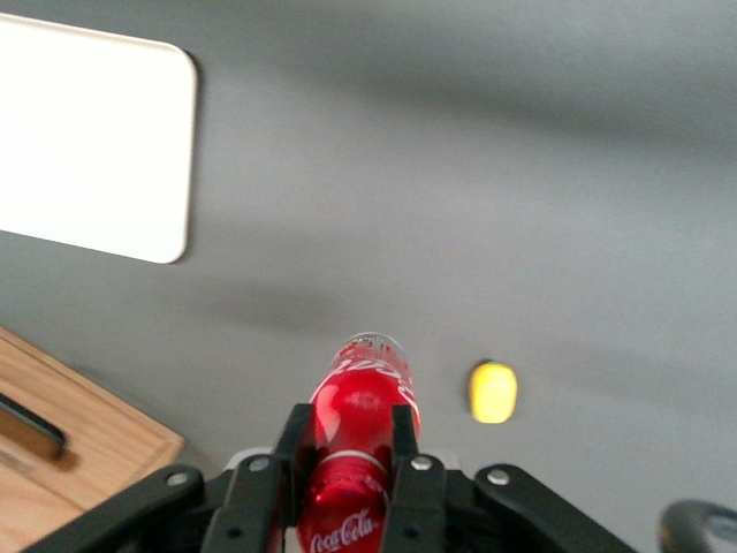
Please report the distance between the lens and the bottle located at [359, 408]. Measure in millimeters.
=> 169 mm.
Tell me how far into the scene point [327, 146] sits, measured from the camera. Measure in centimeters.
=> 53 cm.
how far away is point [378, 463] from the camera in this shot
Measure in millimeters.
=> 138 mm.
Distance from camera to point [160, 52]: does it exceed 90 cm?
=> No.
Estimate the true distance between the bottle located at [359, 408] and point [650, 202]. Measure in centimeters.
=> 49 cm.
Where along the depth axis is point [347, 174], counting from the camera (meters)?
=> 0.53 m.
